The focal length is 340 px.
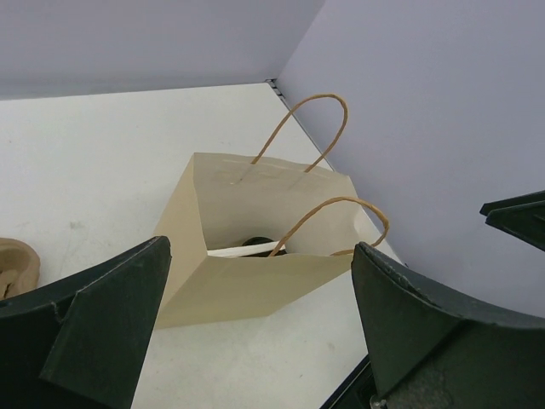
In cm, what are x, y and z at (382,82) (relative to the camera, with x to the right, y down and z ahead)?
(27.0, -30.4, 80.3)

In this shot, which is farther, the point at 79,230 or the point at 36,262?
the point at 79,230

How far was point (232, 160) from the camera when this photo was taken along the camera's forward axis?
0.363 metres

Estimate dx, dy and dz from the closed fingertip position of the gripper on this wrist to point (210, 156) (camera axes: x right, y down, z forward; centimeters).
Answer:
(-5.6, -7.0, 19.3)

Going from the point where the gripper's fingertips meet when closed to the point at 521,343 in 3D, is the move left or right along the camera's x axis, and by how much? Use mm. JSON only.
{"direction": "right", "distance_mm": 41}

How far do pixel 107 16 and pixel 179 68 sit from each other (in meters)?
0.210

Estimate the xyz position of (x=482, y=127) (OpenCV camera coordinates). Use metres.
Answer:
(0.439, -0.168, 0.687)

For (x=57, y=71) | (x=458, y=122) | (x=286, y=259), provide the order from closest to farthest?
(x=286, y=259), (x=57, y=71), (x=458, y=122)

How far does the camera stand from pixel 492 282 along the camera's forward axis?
760mm

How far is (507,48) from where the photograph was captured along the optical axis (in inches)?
24.56

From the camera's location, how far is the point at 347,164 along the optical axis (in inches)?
36.94

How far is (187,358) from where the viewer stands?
0.485 metres

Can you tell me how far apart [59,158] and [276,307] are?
428 mm

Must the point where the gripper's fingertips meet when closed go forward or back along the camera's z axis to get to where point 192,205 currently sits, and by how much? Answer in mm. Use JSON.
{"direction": "forward", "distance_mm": 160}

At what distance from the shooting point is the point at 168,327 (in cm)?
48.9

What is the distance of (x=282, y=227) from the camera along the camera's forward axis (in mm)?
523

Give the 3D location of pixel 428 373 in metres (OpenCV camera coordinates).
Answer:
(0.036, 0.037, 0.075)

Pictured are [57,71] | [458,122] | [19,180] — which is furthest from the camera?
[458,122]

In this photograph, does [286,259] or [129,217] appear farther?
[129,217]

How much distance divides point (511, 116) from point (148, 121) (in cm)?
72.0

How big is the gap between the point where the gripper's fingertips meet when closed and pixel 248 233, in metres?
0.382

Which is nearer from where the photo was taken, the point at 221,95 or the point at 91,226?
the point at 91,226

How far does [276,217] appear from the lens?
503 mm

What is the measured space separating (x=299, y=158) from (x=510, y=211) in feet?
1.907

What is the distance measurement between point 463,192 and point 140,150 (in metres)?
0.695

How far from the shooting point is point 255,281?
37.3 cm
